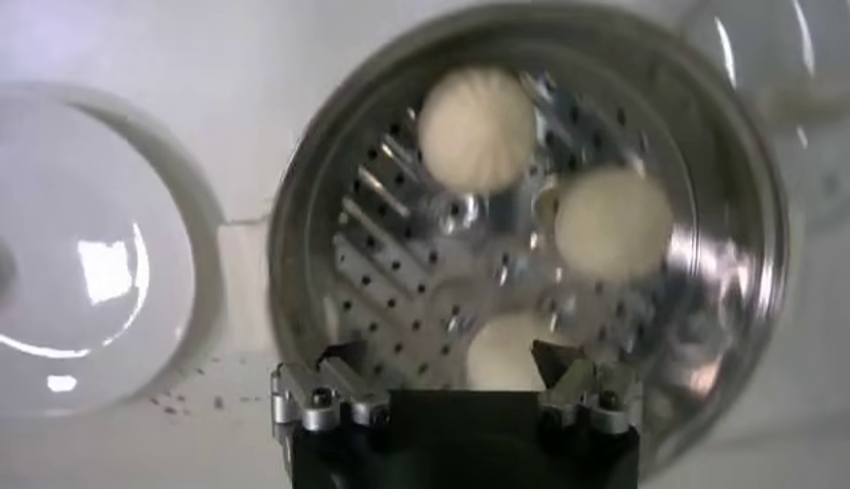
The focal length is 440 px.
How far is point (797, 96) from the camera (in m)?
0.449
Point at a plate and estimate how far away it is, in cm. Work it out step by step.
Pixel: (96, 246)
Endpoints: (97, 121), (97, 407)
Size in the image = 407 − 121 = 286 px
Real size ≈ 29.8 cm
Distance = focal length × real size / size in the image = 440 × 29.8 / 286 = 45.8 cm
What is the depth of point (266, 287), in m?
0.250
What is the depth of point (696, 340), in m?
0.301
